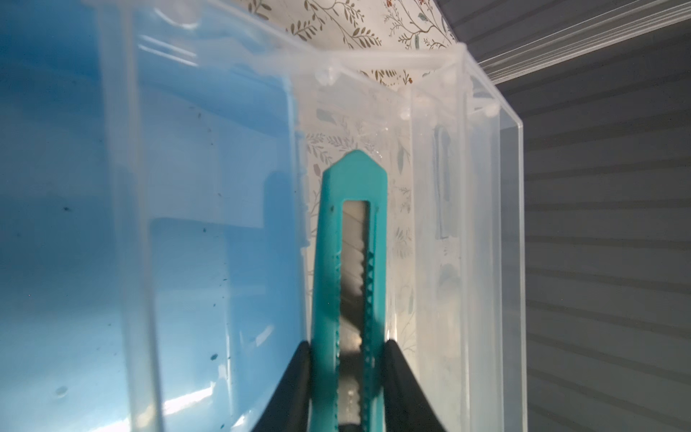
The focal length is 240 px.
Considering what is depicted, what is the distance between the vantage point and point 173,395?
0.424 feet

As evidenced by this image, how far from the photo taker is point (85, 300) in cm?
10.7

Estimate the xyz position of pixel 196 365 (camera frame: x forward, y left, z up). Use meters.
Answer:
(0.137, 0.085, -0.079)

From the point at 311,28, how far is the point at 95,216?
0.191 metres

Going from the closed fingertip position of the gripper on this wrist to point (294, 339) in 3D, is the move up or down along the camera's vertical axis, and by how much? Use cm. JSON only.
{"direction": "down", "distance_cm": 3.6}

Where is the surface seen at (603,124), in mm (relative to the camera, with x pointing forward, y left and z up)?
(417, -443, 148)

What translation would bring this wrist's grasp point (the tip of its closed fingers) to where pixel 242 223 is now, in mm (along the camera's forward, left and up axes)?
(61, 65, 47)

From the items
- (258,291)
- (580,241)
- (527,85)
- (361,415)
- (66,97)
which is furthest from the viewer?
(527,85)

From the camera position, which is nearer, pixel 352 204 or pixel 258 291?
pixel 352 204

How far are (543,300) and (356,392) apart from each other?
1.695 ft

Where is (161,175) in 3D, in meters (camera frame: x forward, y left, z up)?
(0.126, 0.096, 0.020)

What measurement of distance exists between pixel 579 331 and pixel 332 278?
0.537 meters

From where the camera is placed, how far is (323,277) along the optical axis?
3.31 inches

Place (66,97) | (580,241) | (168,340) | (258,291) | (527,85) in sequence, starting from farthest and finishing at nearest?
(527,85), (580,241), (258,291), (168,340), (66,97)

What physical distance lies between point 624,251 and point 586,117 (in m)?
0.223

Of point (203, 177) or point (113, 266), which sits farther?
point (203, 177)

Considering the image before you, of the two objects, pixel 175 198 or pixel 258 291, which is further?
pixel 258 291

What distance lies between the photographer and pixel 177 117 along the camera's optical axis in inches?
5.11

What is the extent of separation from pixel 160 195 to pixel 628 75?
66.5 cm

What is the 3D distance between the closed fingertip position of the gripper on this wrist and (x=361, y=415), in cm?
1.8

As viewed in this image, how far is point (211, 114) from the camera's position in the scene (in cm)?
14.1

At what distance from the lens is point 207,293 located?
0.141 m

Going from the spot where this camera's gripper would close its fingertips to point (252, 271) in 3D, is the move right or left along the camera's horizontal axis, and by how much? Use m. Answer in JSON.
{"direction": "left", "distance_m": 0.061}

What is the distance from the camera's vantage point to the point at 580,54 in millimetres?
448

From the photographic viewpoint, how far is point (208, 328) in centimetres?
14.2

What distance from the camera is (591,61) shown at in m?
0.437

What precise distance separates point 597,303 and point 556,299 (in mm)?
51
